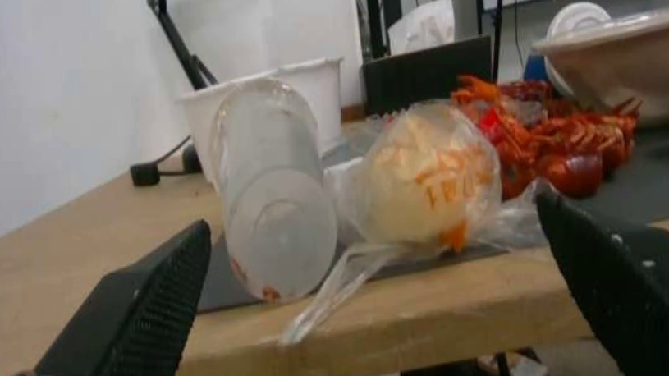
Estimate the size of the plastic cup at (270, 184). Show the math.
Real size ~ 14.2 cm
Edges: (249, 81), (295, 298)
Apparent size = sqrt((295 - 249)**2 + (298 - 81)**2) = 222 px
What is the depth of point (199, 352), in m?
0.187
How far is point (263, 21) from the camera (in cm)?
78.2
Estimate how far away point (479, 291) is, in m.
0.185
